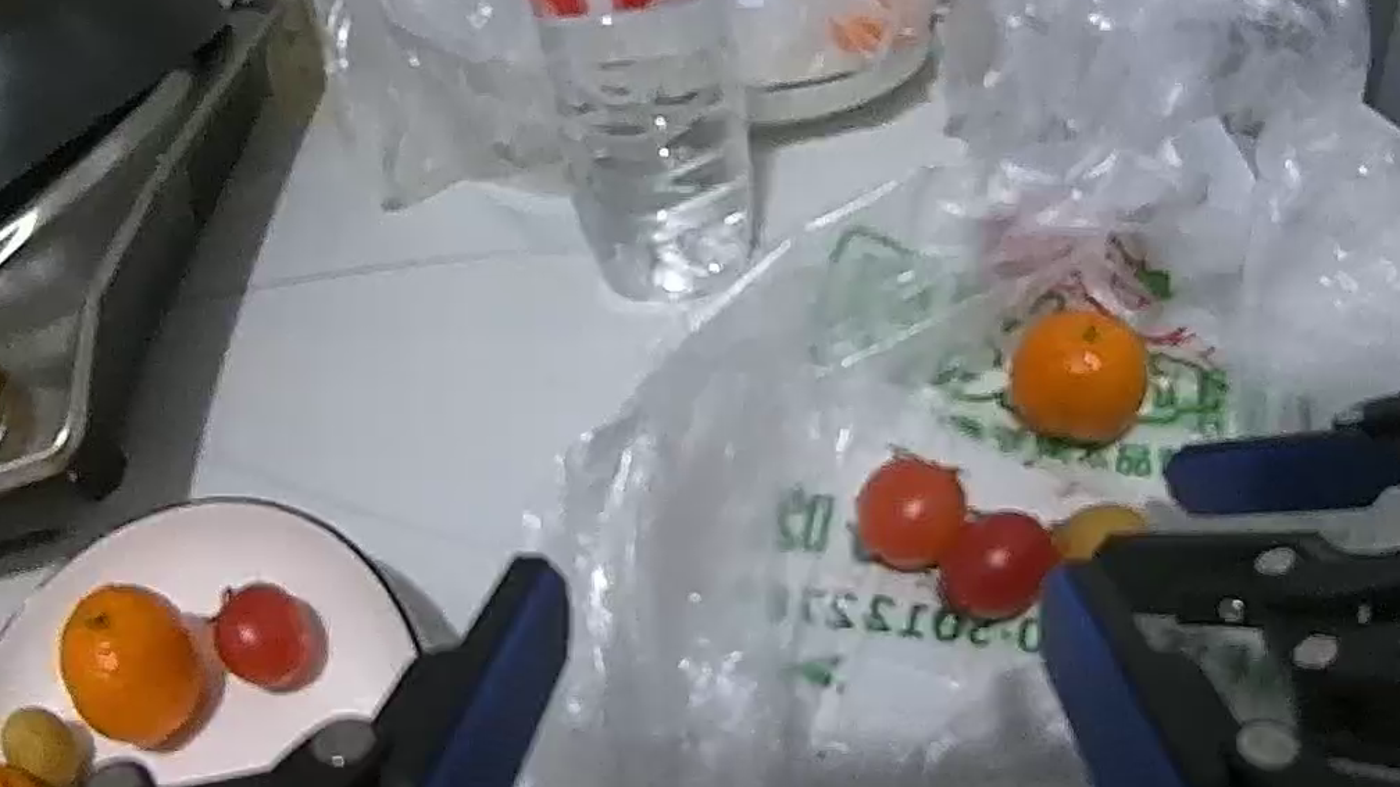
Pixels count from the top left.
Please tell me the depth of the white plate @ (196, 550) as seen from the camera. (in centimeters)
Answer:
about 19.7cm
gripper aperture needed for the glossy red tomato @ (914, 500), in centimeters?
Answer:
about 2.6cm
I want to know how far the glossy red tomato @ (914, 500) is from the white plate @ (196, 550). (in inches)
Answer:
about 8.0in
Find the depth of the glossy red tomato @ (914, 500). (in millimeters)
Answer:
about 207mm
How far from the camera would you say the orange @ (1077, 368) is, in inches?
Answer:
about 9.0in
